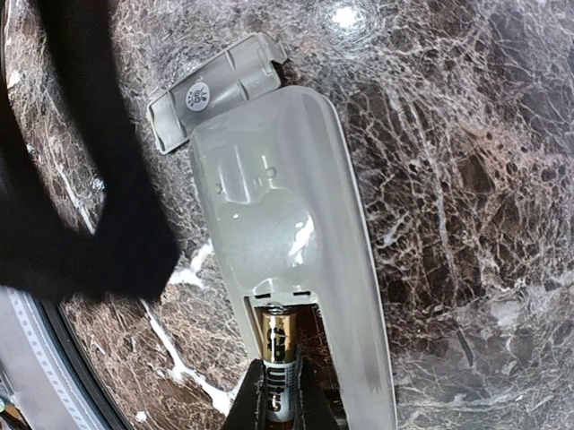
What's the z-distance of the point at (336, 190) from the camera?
The camera is 7.8 cm from the point at (336, 190).

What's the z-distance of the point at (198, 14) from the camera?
The camera is 10.1 cm from the point at (198, 14).

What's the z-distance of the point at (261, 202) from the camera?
The camera is 8.1 cm from the point at (261, 202).

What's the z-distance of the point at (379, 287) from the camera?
The camera is 9.6 cm from the point at (379, 287).

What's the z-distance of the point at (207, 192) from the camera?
The camera is 8.8 cm from the point at (207, 192).

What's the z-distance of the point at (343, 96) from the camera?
The camera is 8.9 cm from the point at (343, 96).

